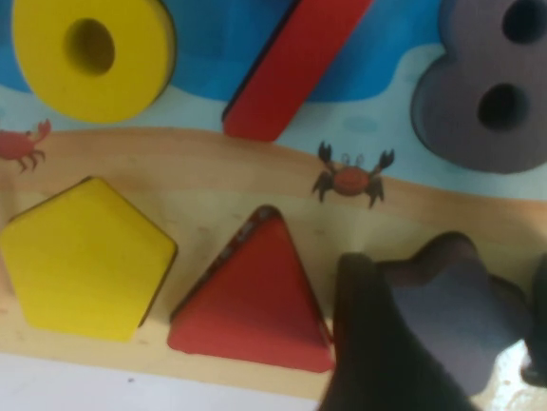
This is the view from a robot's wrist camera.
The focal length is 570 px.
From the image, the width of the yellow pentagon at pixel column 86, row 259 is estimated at 3.4 centimetres.
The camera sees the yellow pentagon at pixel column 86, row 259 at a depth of 12.1 centimetres.
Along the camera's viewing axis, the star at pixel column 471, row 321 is 11.5 centimetres out.
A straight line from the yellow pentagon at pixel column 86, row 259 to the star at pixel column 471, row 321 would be 7.9 centimetres long.
